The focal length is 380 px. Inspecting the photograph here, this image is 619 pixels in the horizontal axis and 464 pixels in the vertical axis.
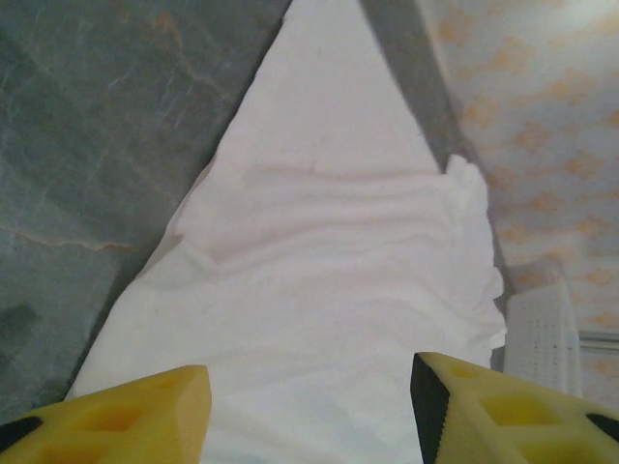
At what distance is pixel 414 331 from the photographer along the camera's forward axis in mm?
437

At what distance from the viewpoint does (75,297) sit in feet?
0.564

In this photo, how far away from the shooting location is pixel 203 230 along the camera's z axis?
0.748 feet

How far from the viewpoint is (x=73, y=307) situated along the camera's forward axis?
17.1 centimetres

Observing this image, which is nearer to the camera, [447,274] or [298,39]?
[298,39]

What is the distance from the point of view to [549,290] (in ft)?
2.420

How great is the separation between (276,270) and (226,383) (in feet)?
0.268

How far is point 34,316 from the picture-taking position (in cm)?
15.9

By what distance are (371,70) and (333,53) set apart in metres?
0.074

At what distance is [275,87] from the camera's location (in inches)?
11.35

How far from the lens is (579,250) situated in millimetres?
736

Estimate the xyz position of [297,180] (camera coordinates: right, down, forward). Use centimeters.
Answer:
(-0.6, -4.1, 29.9)

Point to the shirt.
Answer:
(328, 261)

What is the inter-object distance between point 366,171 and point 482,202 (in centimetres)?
39.9

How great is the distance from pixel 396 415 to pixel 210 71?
351mm

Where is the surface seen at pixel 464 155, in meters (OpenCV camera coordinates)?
(0.275, -0.134, 0.651)

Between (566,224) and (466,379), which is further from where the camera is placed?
(566,224)

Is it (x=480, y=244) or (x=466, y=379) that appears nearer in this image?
(x=466, y=379)
